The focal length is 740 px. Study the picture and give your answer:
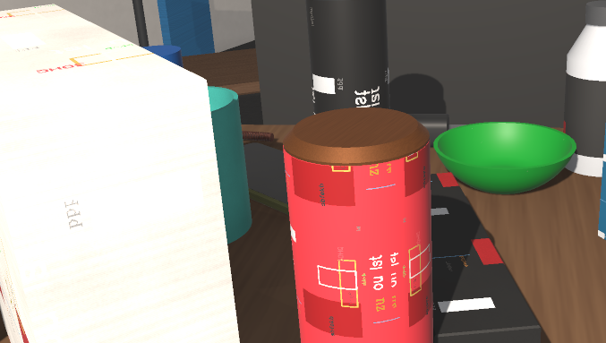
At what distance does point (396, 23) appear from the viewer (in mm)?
991

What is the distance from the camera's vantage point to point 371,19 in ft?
1.917

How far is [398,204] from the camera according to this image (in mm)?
250

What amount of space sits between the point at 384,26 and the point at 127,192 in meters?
0.426

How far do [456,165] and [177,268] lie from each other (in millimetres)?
316

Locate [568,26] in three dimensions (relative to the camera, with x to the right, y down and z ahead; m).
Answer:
(0.344, -0.187, 0.935)

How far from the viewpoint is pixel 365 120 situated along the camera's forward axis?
10.60 inches

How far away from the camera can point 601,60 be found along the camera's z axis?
1.656ft

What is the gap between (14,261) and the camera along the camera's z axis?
207 millimetres

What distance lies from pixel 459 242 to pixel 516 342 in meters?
0.078

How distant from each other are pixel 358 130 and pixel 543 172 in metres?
0.270

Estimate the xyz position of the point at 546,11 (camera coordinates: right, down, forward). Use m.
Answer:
(0.314, -0.207, 0.935)

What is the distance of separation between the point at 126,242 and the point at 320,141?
74mm

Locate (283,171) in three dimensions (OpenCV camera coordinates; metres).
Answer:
(-0.015, 0.000, 0.571)

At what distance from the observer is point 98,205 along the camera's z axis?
20.6cm

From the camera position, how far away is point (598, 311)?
377 mm

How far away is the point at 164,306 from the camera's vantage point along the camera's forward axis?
8.88 inches
